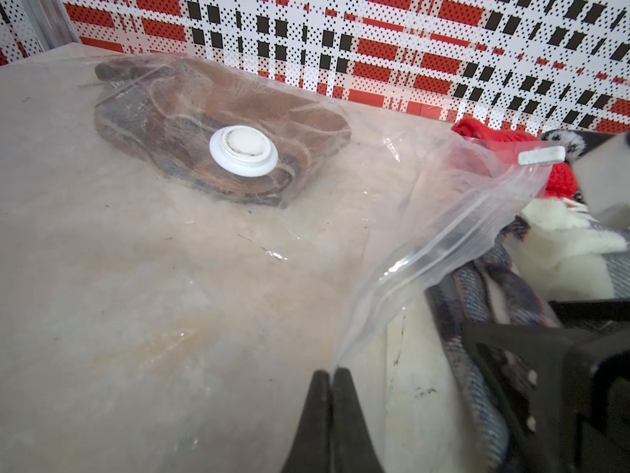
Okay, the point at column 183, row 393 versus the point at column 321, row 269: which one's closer to the camera? The point at column 183, row 393 sits closer.
The point at column 250, row 19 and the point at column 370, row 423: which one is nearer to the camera? It looks like the point at column 370, row 423 is nearer.
distance the point at column 52, row 433 and the point at column 183, row 393 Close to 55 mm.
What is the true 3D distance from the point at column 370, row 423 to the point at column 321, row 269? My estimate is 101 mm.
How far does the point at column 52, row 433 lie from the point of view of this shot? Somewhere near 131 mm.
